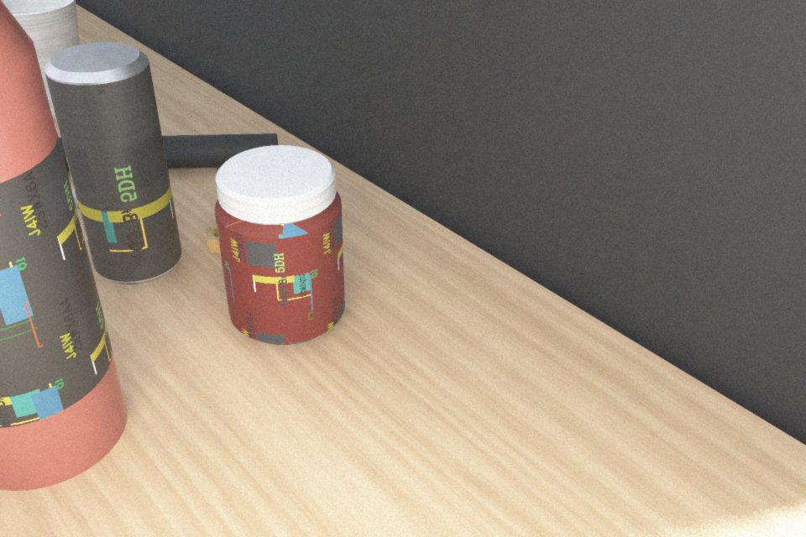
the jar tip-to-tip length: 0.11 m.
estimated depth of the can: 0.43 m.
grip width for the jar: 0.06 m.
depth to the jar: 0.40 m.
